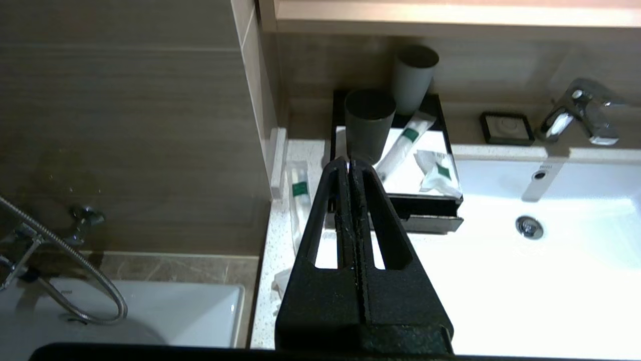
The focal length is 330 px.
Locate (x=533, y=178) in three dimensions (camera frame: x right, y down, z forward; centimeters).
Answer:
(45.9, -1.3, 69.8)

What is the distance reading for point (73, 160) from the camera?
19.88 inches

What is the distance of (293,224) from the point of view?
55.3cm

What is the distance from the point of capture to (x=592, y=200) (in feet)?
2.42

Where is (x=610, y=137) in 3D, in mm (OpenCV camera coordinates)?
(474, -76, 526)

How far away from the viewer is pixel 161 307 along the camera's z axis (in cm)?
70.2

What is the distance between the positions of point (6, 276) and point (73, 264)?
0.796 feet

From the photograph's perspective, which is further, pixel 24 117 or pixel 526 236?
pixel 526 236

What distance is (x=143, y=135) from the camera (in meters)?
0.45

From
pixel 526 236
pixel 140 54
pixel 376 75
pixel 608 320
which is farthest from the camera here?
pixel 526 236

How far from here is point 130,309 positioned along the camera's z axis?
0.70 metres

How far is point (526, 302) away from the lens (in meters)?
0.61

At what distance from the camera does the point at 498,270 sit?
656 mm

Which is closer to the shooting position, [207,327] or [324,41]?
[324,41]

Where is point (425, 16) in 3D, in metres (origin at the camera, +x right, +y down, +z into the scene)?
(0.134, -0.214, 0.413)

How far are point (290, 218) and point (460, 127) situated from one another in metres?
0.42

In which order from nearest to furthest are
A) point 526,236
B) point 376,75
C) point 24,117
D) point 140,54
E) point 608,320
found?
point 140,54
point 24,117
point 608,320
point 376,75
point 526,236

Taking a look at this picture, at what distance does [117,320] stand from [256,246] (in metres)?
0.32

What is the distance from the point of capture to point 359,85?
26.11 inches

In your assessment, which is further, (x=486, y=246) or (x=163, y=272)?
(x=163, y=272)

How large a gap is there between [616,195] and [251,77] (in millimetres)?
842

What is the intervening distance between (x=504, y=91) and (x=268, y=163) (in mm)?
511

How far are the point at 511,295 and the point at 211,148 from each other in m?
0.61
